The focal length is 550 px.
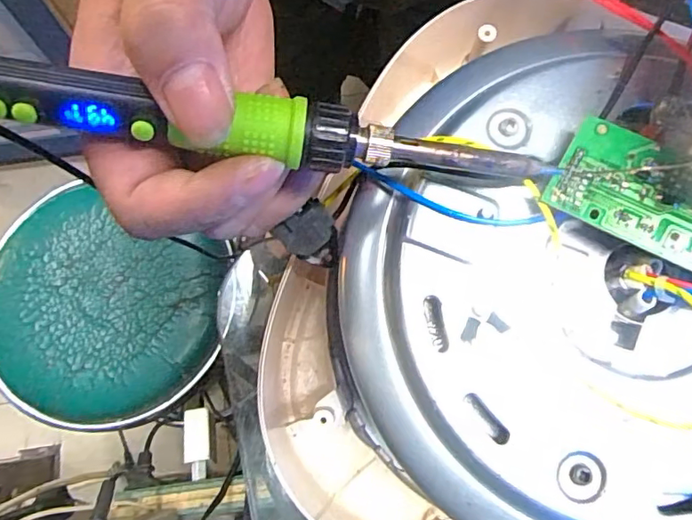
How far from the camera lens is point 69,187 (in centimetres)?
72.8

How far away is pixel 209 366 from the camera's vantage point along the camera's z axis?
656mm

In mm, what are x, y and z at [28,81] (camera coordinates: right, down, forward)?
(-90, -50, 155)

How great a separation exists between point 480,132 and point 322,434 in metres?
0.19

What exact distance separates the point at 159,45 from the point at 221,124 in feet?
0.08

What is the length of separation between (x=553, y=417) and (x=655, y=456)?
0.04 meters

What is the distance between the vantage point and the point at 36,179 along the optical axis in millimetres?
1441

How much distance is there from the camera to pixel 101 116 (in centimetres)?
16.1

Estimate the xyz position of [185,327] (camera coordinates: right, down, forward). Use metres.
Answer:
(-0.190, 0.079, 0.648)

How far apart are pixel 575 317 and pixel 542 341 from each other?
0.01 meters

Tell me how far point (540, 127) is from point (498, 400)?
0.10m

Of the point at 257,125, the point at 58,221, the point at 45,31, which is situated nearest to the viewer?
the point at 257,125

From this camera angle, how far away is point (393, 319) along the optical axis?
19.8 centimetres

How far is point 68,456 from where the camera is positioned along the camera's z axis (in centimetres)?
116.6

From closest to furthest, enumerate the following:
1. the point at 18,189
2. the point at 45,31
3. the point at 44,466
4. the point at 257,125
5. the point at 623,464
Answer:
the point at 257,125
the point at 623,464
the point at 45,31
the point at 44,466
the point at 18,189

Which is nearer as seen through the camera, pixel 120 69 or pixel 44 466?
pixel 120 69

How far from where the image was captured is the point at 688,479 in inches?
7.16

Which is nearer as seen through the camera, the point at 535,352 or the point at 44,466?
the point at 535,352

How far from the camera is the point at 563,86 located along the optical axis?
0.21 meters

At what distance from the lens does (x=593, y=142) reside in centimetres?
18.9

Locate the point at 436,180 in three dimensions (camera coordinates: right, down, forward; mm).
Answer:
(33, -29, 203)

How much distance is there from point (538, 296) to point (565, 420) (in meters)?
0.04

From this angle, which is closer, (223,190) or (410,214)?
(223,190)
